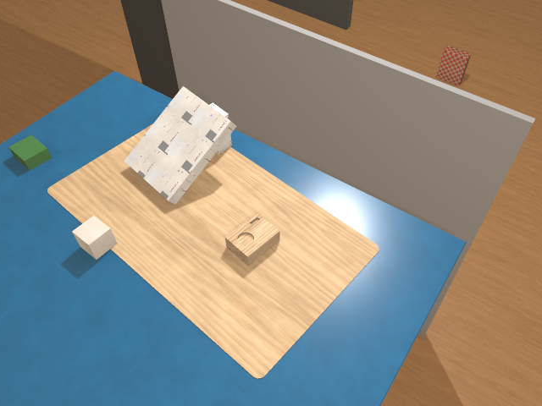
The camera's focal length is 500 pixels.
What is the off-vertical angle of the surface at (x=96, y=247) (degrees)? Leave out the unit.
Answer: 0
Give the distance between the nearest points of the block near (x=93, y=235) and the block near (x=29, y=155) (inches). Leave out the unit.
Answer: 10.9
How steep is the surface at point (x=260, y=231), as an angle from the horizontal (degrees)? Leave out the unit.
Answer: 0
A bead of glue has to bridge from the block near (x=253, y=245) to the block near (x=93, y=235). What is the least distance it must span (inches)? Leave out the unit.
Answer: 9.2
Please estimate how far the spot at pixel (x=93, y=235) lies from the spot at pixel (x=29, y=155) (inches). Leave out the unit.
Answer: 13.1
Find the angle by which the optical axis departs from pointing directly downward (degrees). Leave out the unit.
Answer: 40
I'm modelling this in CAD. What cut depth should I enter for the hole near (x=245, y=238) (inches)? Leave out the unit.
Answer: 0.2
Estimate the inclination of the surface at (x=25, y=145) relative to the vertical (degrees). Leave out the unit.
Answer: 90
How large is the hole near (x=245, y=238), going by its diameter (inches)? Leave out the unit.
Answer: 1.4
